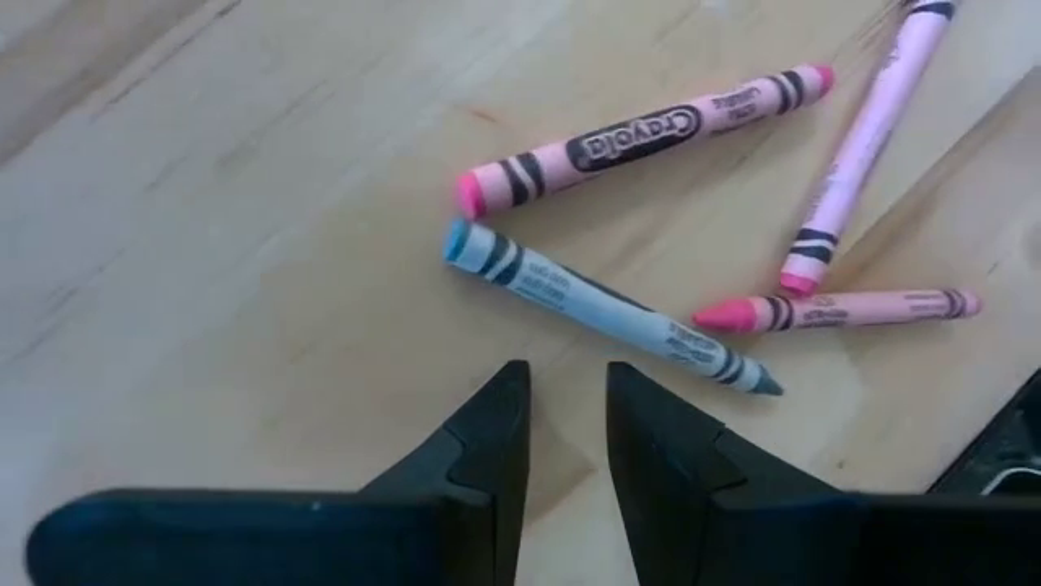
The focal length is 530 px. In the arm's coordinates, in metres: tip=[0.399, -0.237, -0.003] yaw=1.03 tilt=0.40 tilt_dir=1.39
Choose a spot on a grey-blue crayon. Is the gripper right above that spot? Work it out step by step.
Grey-blue crayon: at (610, 310)
Going straight down, the gripper lands at: (564, 383)
Error right in the image: about 0.007 m
Error up in the image: about 0.017 m
Image right, in the arm's axes = (cos(yaw), sin(yaw)) = (cos(1.03), sin(1.03)) = (0.515, 0.857)
Image up, in the arm's axes = (-sin(yaw), cos(yaw)) = (-0.857, 0.515)
Move = error right * image right + error up * image up = 0.007 * (0.515, 0.857) + 0.017 * (-0.857, 0.515) = (-0.011, 0.015) m
New position = tip + move = (0.399, -0.237) + (-0.011, 0.015) = (0.388, -0.222) m
Length of the move = sqrt((-0.011)^2 + 0.015^2) = 0.019 m
Lined up (within 0.02 m)? 0.019 < 0.02, so yes
